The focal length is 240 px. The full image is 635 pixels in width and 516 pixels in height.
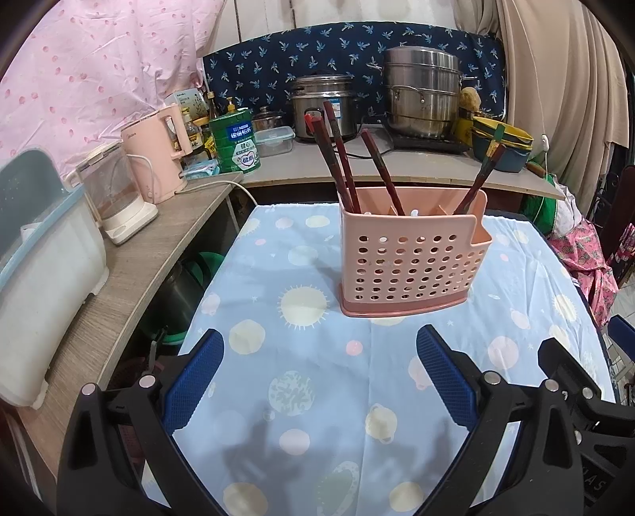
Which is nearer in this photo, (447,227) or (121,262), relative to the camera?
(447,227)

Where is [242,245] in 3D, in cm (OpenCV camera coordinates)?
(-13.7, -2.2, 42.8)

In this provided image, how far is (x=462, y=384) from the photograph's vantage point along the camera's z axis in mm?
64

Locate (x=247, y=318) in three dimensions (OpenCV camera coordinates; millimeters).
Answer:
(-94, 81, 307)

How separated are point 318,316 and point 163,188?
0.542 meters

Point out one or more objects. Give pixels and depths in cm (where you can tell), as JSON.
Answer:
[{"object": "pink perforated utensil holder", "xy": [413, 262], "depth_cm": 24.4}, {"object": "pink kettle", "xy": [159, 155], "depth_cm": 49.5}, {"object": "wooden side shelf", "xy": [131, 270], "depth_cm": 34.5}, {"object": "blue spotted tablecloth", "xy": [318, 381], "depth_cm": 24.0}, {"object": "white bin", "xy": [36, 270]}, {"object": "jug", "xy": [115, 199], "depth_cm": 43.7}]

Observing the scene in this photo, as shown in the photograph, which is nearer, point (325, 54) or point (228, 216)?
point (228, 216)

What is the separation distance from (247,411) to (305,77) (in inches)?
37.02

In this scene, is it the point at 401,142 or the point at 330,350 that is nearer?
the point at 330,350

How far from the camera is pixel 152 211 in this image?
1.525 feet

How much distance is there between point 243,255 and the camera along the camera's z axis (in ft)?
1.324

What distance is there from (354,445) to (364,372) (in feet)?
0.276

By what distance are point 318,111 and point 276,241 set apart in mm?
575

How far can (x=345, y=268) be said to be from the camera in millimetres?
262

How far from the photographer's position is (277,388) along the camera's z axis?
0.236m

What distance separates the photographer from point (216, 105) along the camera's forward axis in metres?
0.882

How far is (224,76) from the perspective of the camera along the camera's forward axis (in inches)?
34.92

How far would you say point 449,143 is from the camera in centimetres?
67.1
